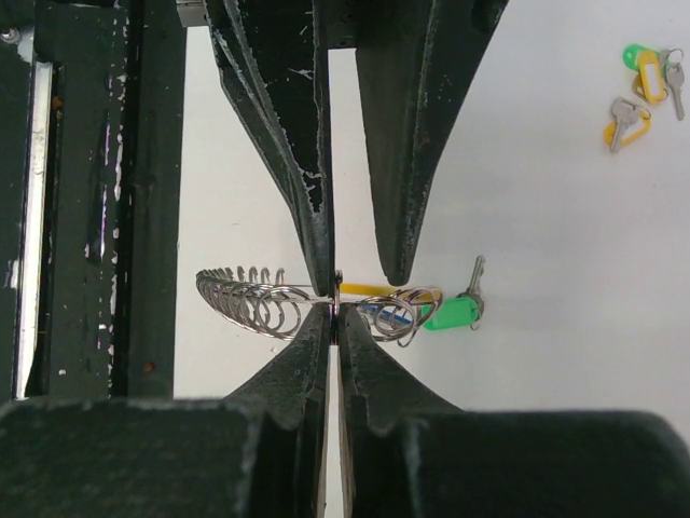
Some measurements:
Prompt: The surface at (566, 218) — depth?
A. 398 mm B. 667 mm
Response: A

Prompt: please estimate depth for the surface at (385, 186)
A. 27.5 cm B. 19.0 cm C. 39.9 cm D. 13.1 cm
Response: D

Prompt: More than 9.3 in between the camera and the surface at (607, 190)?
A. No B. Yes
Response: B

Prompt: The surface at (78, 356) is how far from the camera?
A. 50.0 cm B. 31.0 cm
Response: B

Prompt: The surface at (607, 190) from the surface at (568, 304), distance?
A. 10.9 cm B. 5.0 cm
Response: A

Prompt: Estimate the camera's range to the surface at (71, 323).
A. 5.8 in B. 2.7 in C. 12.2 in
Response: C

